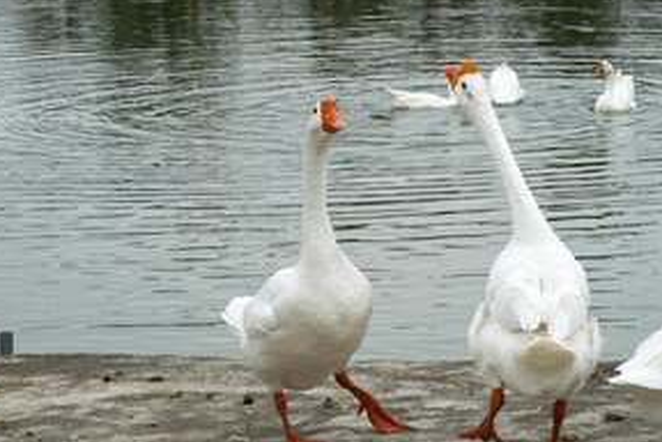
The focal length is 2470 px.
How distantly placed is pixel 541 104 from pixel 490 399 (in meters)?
14.9

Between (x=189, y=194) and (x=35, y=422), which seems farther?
(x=189, y=194)

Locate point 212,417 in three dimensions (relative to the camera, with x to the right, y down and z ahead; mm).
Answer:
(-429, 713, 8969)

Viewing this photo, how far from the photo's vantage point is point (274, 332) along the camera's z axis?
8411mm

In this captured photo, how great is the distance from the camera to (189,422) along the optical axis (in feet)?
29.1

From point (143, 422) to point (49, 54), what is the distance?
795 inches

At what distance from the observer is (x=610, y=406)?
29.1ft

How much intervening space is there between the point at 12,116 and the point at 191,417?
15008mm

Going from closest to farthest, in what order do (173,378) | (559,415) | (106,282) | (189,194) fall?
(559,415) → (173,378) → (106,282) → (189,194)

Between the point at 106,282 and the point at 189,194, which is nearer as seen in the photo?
the point at 106,282

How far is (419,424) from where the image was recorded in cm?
877

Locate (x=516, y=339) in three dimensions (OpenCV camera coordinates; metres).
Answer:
(0.58, 0.37, 7.75)

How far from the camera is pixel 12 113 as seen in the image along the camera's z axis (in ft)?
78.1

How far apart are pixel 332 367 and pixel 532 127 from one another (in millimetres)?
13413

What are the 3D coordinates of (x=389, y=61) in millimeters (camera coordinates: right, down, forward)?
(639, -1740, 26915)

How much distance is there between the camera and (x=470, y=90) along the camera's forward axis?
364 inches

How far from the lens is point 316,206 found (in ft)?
28.4

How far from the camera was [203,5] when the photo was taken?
112 feet

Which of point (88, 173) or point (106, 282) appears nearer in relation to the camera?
point (106, 282)

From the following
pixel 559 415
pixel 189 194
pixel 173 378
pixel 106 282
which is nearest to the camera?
pixel 559 415

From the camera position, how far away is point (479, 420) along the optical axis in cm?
877

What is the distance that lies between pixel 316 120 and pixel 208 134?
13.2 meters

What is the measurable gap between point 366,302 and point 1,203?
1075 cm
